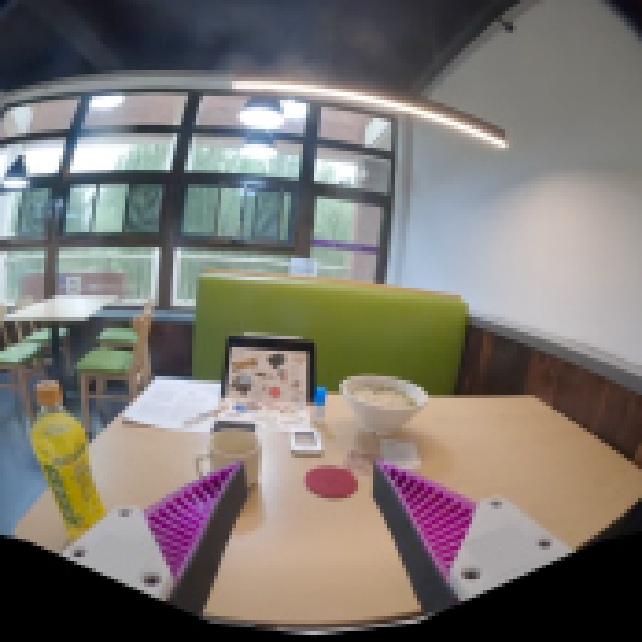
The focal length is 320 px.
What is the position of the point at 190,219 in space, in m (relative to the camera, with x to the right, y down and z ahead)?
(-1.329, -1.056, 2.997)

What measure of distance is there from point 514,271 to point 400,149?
2313 mm

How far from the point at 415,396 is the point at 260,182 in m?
3.016

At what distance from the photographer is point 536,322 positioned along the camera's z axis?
1.341 meters

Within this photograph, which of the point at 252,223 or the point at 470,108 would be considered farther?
the point at 252,223

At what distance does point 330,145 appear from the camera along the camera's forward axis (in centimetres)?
316.8

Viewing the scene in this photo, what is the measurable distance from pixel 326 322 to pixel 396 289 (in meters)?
0.379

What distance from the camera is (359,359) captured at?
1514 millimetres

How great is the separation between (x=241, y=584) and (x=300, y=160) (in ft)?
11.551

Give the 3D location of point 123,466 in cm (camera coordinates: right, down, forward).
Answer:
(-34.0, 24.5, 43.4)

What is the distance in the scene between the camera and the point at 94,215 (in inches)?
102.62

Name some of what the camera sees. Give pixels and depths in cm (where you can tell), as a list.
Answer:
- wooden table (529, 448): 63.6 cm
- tablet (267, 378): 85.2 cm
- red round coaster (333, 481): 50.5 cm
- yellow bottle (64, 470)
- small white cup (304, 433): 66.6 cm
- white bowl (381, 404)

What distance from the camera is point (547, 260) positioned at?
1261mm

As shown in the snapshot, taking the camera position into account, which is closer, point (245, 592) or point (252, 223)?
point (245, 592)

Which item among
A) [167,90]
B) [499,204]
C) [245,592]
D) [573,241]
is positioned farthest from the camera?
[167,90]

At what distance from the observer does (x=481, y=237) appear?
1.875m

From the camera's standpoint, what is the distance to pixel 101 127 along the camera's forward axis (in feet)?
7.704

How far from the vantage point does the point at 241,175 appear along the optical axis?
3.049 m
